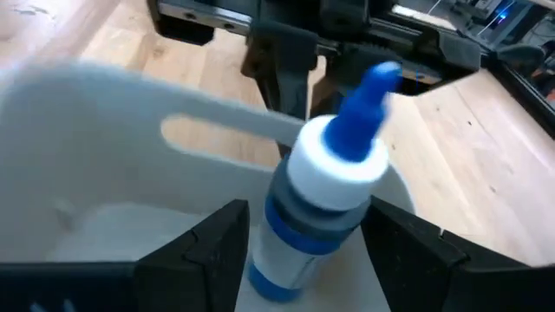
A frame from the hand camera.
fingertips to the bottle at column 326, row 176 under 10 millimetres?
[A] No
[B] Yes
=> A
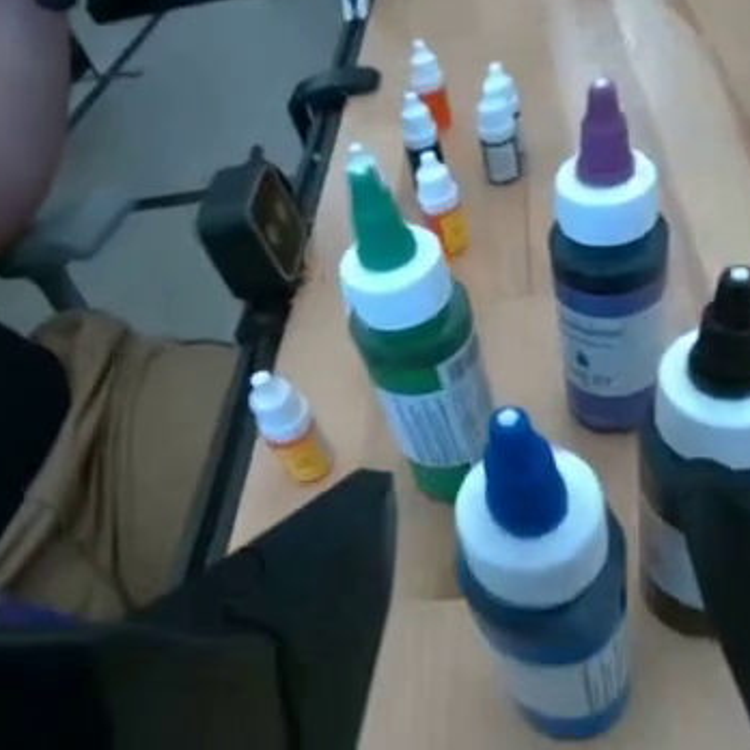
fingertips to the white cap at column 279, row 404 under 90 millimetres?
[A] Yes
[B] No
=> B
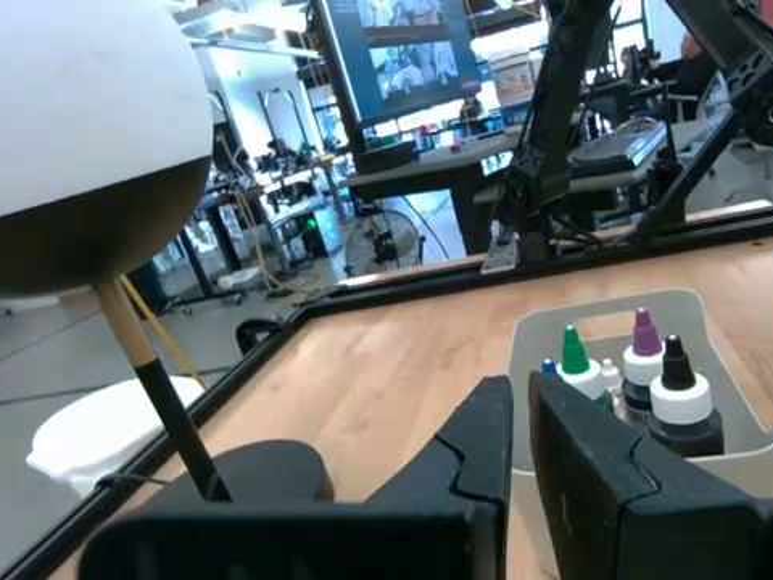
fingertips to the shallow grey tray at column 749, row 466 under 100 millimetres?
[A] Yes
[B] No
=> B
